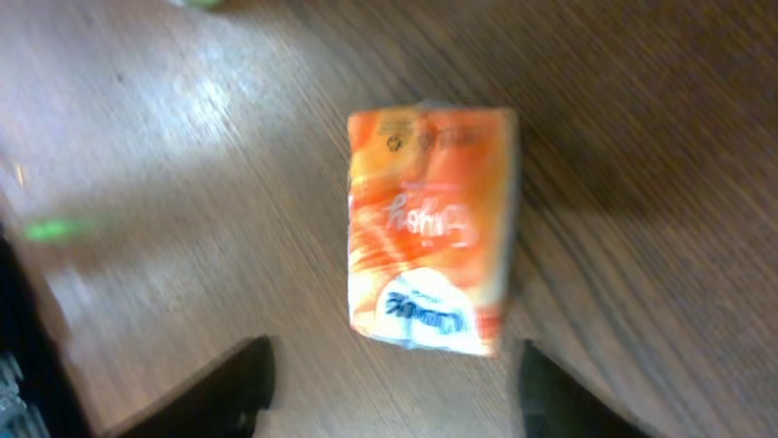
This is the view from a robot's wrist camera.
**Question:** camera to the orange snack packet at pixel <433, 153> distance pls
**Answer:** I'd say 4.6 in.

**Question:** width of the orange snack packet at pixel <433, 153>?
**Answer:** My estimate is 2.0 in.

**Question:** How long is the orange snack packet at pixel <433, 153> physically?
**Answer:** 2.9 in, roughly.

